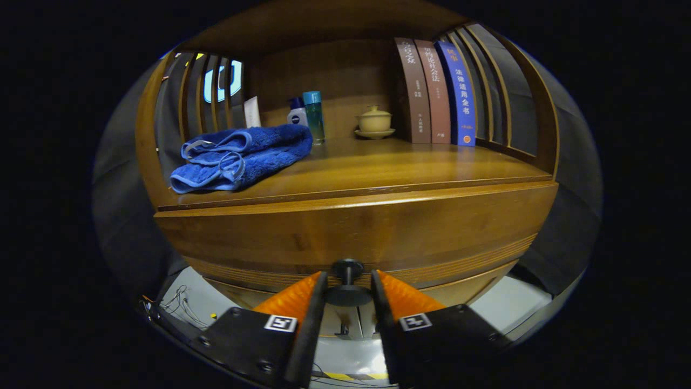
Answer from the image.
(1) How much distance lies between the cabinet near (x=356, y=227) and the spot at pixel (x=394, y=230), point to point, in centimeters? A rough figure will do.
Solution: 3 cm
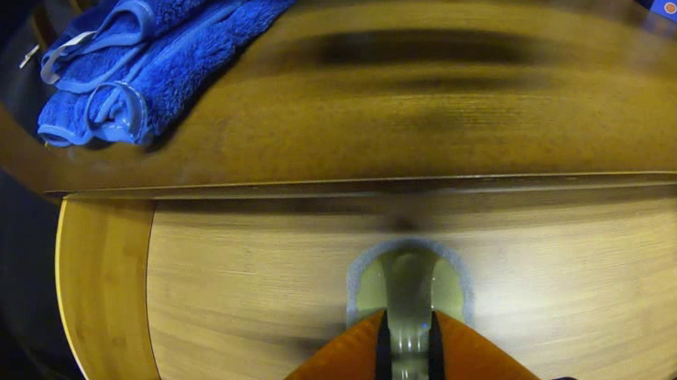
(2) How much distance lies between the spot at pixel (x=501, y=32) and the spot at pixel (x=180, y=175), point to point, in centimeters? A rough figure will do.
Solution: 14 cm
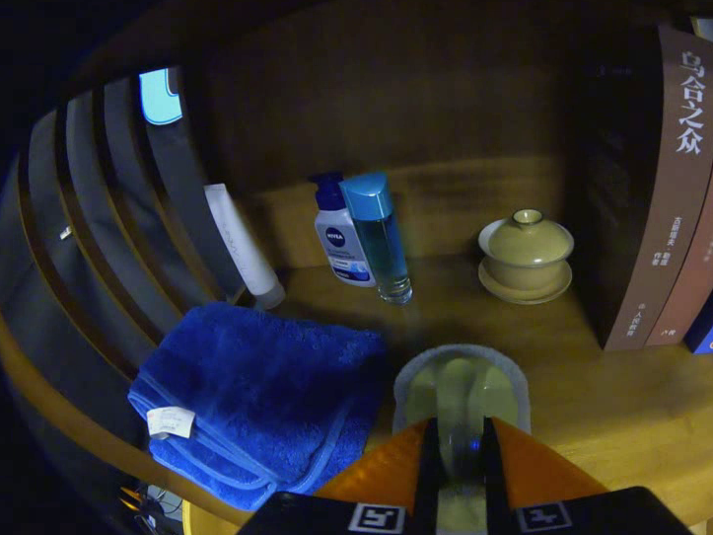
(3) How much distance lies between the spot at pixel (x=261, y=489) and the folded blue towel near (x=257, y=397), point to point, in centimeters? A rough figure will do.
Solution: 7 cm
